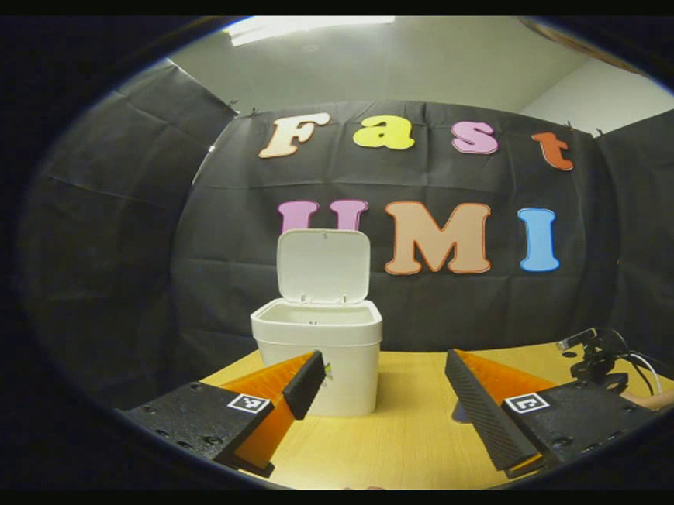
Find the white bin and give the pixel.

350,370

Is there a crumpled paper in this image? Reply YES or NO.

NO

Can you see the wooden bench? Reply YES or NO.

YES

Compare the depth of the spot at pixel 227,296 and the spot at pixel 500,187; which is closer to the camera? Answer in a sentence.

Of the spot at pixel 227,296 and the spot at pixel 500,187, the one in front from the camera's view is the spot at pixel 500,187.

